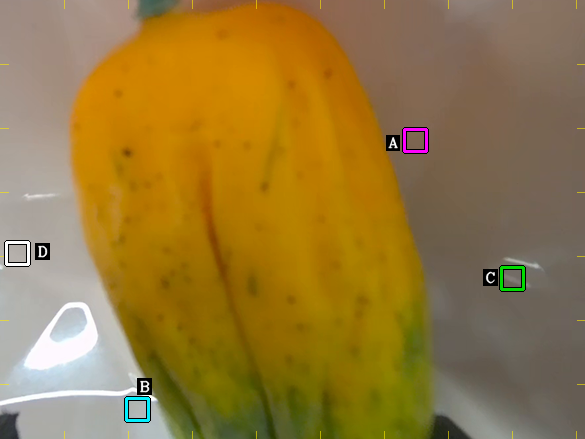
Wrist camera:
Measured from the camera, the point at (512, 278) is 92 mm away.
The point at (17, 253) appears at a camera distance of 98 mm.
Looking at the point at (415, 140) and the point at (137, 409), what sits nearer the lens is the point at (415, 140).
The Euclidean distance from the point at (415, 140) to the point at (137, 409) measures 109 mm.
